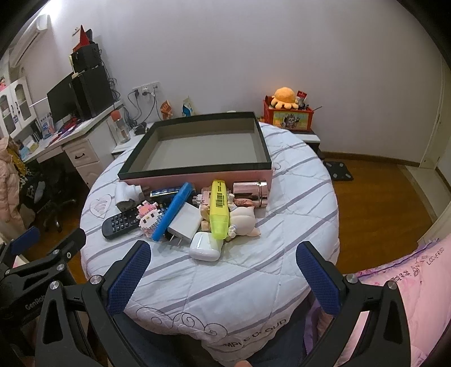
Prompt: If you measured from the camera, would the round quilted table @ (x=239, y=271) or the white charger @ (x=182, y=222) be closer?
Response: the round quilted table

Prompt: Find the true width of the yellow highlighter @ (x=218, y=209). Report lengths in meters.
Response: approx. 0.03 m

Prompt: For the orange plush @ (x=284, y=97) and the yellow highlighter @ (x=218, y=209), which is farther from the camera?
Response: the orange plush

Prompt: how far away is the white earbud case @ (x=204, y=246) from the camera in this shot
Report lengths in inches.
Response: approx. 9 in

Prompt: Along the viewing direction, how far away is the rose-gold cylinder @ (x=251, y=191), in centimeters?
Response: approx. 26 cm

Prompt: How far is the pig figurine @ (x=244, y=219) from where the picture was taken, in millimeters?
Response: approx. 229 mm

